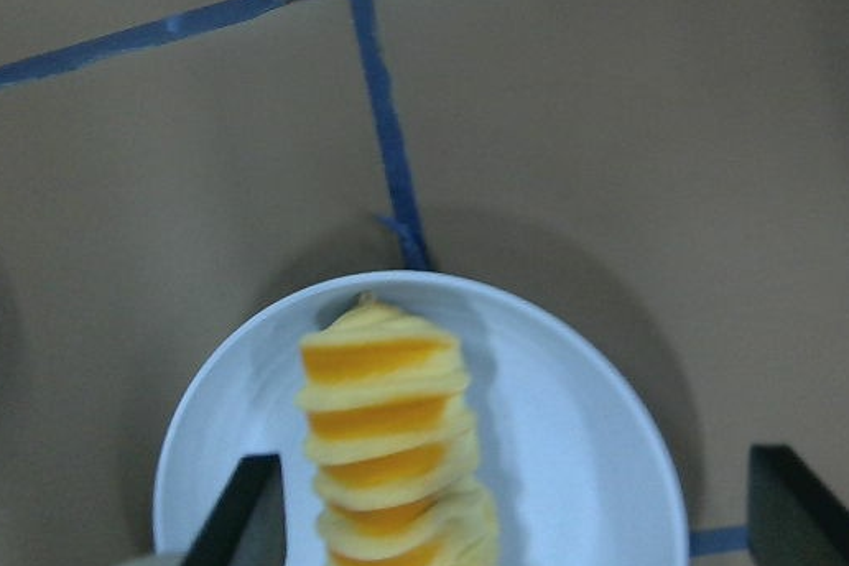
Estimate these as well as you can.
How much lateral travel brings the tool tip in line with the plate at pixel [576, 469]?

It comes to 34 millimetres right.

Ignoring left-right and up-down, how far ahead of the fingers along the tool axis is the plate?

124 millimetres in the pointing direction.

